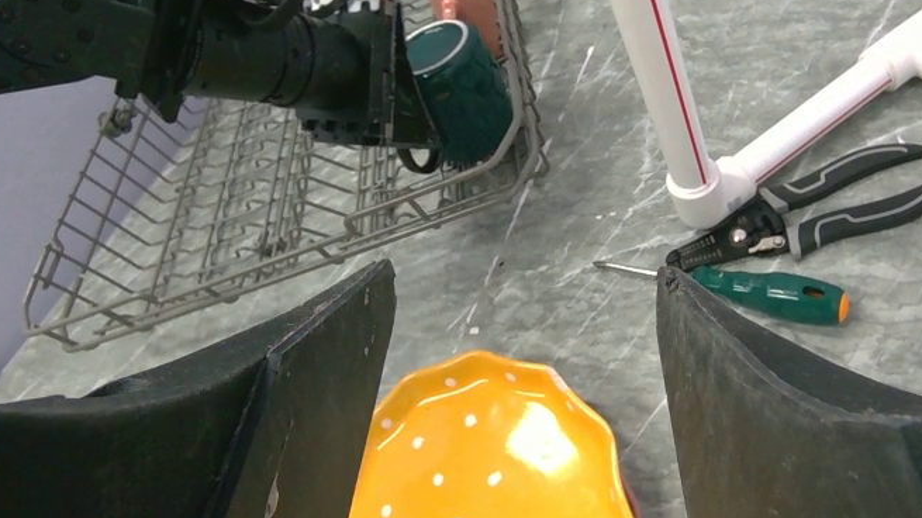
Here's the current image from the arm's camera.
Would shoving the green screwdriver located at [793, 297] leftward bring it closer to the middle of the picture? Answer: yes
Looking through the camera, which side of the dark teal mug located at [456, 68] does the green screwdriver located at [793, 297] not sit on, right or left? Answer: left
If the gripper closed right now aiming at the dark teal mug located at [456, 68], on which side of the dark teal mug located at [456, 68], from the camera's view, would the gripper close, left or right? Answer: right
